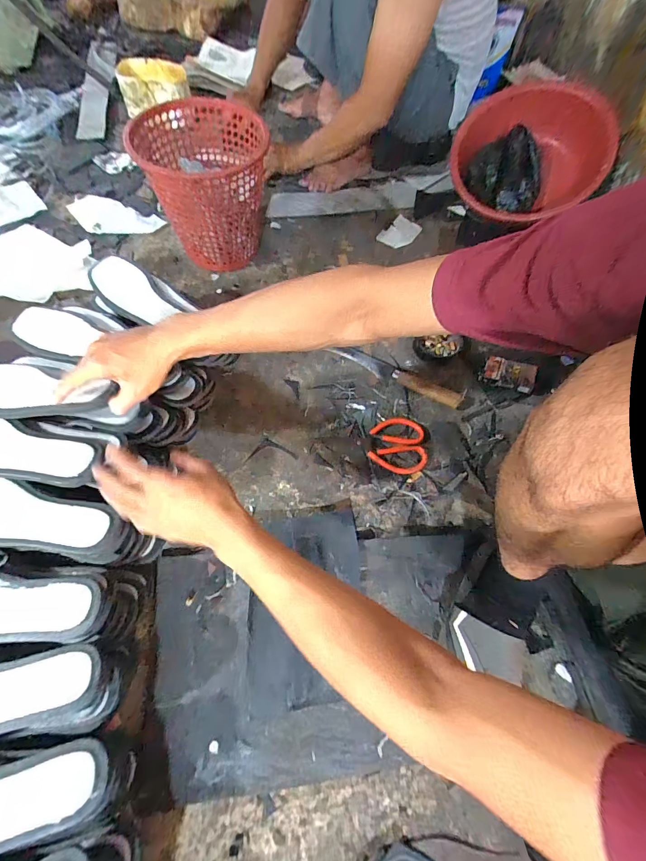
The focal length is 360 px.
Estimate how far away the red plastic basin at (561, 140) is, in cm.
88.2
